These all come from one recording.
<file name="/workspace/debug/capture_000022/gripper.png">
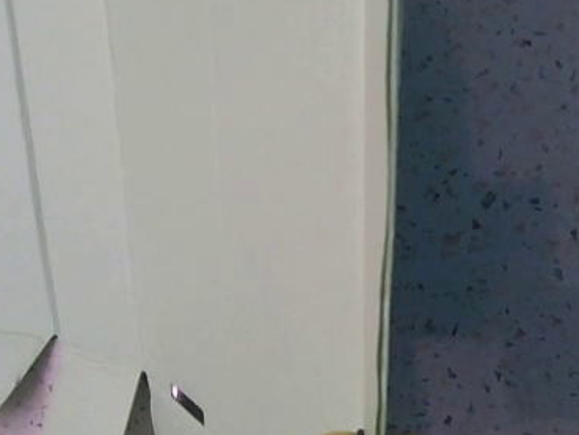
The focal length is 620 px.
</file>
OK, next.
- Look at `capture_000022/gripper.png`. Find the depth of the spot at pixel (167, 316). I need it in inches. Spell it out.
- eight inches
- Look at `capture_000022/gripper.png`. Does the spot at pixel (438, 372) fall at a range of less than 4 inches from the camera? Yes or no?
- no
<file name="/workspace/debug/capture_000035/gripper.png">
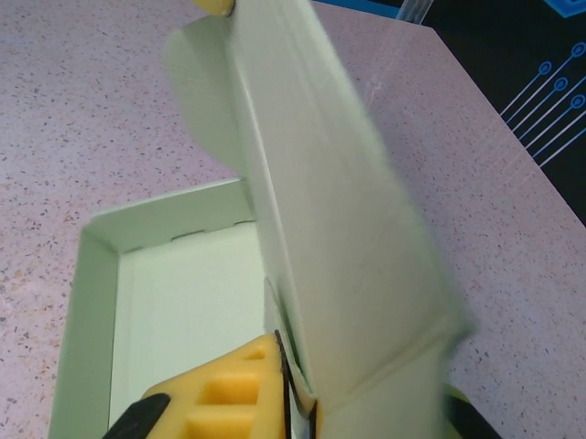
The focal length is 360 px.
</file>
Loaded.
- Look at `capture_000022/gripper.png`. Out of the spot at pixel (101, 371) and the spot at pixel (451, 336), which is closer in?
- the spot at pixel (451, 336)
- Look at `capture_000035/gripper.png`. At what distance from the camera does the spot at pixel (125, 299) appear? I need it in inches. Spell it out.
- nine inches
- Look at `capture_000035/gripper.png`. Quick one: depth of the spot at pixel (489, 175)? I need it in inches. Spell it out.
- eighteen inches
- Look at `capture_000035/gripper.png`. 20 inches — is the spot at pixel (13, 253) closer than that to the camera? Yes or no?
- yes
